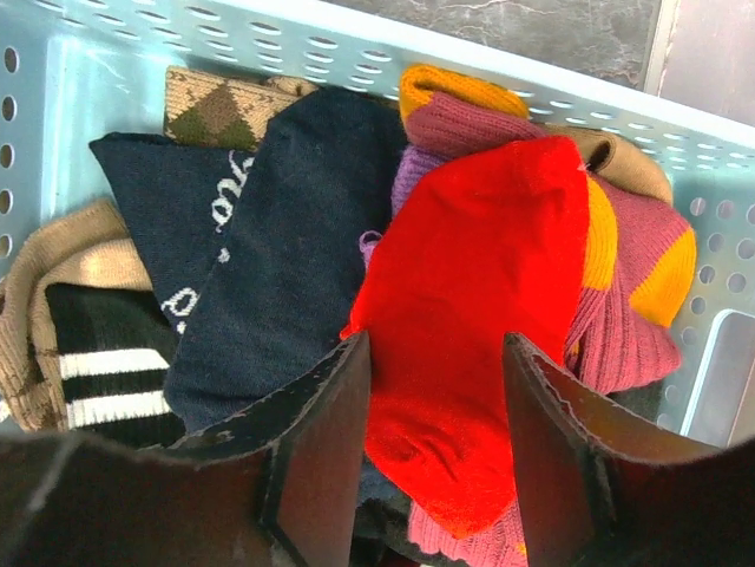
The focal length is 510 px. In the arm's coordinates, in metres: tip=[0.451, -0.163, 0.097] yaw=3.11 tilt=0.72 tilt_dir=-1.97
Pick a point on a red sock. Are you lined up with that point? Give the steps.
Red sock: at (474, 277)
Where the gripper would land, going straight down: (436, 342)
Gap right in the image ≈ 0.009 m
Gap up in the image ≈ 0.020 m
Image right, in the arm's axes = (cos(yaw), sin(yaw)) = (cos(3.11), sin(3.11)) = (-1.000, 0.032)
Image up, in the arm's axes = (-sin(yaw), cos(yaw)) = (-0.032, -1.000)
Move = gap right × image right + gap up × image up = 0.009 × (-1.000, 0.032) + 0.020 × (-0.032, -1.000) = (-0.010, -0.020) m
Target = tip + move = (0.451, -0.163) + (-0.010, -0.020) = (0.441, -0.183) m
Length of the move = √((-0.010)² + (-0.020)²) = 0.022 m
Lined up (within 0.02 m)? 0.022 ≥ 0.02, so no
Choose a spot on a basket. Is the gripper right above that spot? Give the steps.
Basket: at (53, 62)
Where the gripper would land, going straight down: (436, 342)
Gap right in the image ≈ -0.111 m
Gap up in the image ≈ 0.086 m
Image right, in the arm's axes = (cos(yaw), sin(yaw)) = (cos(3.11), sin(3.11)) = (-1.000, 0.032)
Image up, in the arm's axes = (-sin(yaw), cos(yaw)) = (-0.032, -1.000)
Move = gap right × image right + gap up × image up = -0.111 × (-1.000, 0.032) + 0.086 × (-0.032, -1.000) = (0.108, -0.090) m
Target = tip + move = (0.451, -0.163) + (0.108, -0.090) = (0.559, -0.253) m
Length of the move = √(0.108² + (-0.090)²) = 0.141 m
Lined up (within 0.02 m)? 0.141 ≥ 0.02, so no
